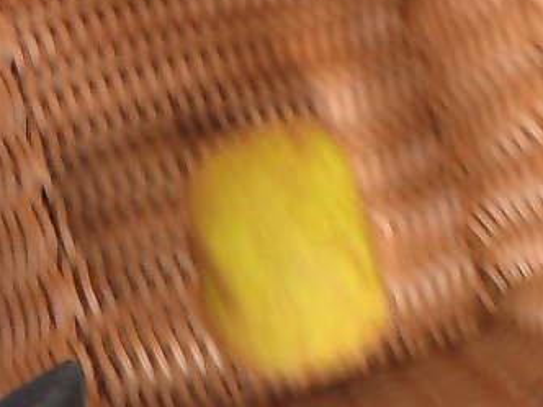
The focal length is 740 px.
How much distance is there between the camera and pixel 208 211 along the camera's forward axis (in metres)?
0.19

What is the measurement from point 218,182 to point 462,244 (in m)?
0.09

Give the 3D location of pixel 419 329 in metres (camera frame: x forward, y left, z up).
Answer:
(0.239, -0.048, -0.041)

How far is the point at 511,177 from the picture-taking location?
0.22m

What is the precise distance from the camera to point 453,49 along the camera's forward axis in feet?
0.76

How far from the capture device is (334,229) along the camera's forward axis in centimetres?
19.4

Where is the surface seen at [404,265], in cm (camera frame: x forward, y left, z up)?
(24.2, -4.4, -2.1)

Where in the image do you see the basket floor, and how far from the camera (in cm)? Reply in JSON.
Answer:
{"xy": [33, 133], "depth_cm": 24.2}

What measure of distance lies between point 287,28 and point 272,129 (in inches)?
2.44

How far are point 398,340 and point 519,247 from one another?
49mm

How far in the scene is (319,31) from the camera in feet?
0.82

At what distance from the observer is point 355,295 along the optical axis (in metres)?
0.20

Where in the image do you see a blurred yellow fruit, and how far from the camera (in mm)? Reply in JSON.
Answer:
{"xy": [287, 252], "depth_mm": 191}

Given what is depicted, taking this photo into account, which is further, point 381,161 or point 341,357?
point 381,161

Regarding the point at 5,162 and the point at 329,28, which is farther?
the point at 329,28

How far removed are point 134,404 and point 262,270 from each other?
0.239 feet

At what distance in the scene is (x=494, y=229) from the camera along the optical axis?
23.3 centimetres

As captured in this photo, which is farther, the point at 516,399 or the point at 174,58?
the point at 174,58

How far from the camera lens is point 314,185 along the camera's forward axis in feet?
0.64
